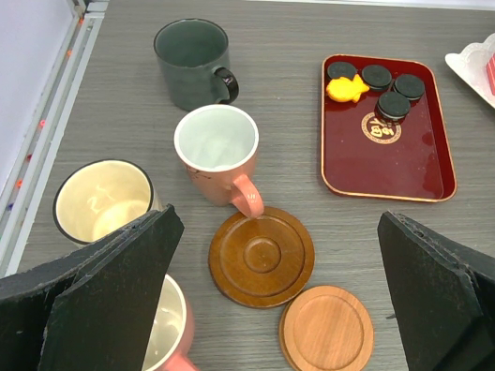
> If rows were numbered upward starting from the bottom edge, which of the dark green mug at (192, 45) or the pink mug at (217, 134) would be in a lower-numbered row?
The pink mug.
> Is the list [the cream mug at (107, 193), the dark green mug at (192, 45)] already sorted by image x from smallest to largest, with x growing rightward?
Yes.
> If this photo were rotated 90 degrees clockwise, would the dark green mug at (192, 45) be above or below the cream mug at (107, 193)?
Below.
